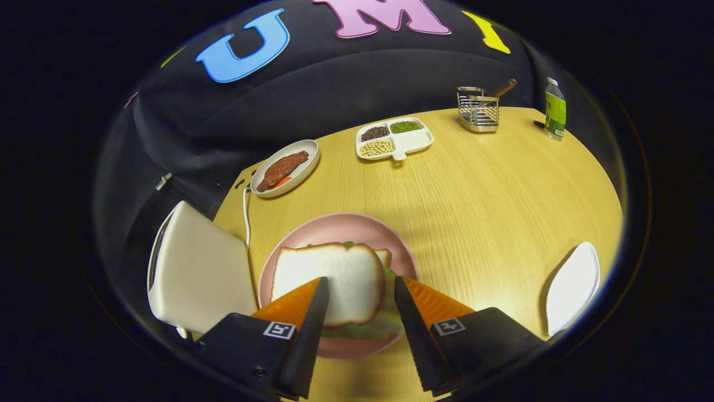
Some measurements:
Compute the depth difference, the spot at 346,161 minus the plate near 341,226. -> The distance from the camera to the spot at 346,161 exceeds that to the plate near 341,226 by 13.1 cm.
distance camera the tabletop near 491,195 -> The camera sees the tabletop near 491,195 at a depth of 21.6 cm.
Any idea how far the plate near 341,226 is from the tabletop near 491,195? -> The segment joining the plate near 341,226 and the tabletop near 491,195 has a length of 22.2 cm.
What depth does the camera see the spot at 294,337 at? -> The spot at 294,337 is at a depth of 6.0 cm.
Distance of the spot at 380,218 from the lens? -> The z-distance from the camera to the spot at 380,218 is 25.6 cm.
